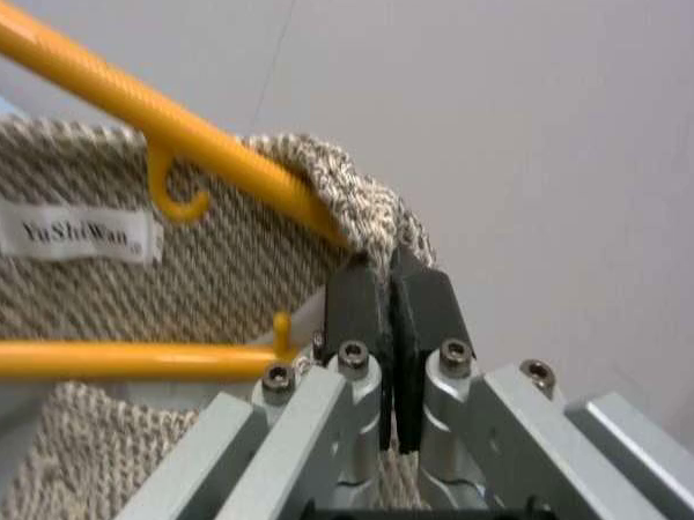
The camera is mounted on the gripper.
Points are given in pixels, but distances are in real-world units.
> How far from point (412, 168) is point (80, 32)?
Roughly 54.1 cm.
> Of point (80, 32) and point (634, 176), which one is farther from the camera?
Point (80, 32).
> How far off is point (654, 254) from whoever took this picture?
Roughly 48.3 cm.
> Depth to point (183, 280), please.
Roughly 17.4 cm.
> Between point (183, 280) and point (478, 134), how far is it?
Roughly 42.8 cm.
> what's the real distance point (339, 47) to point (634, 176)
Roughly 39.7 cm.
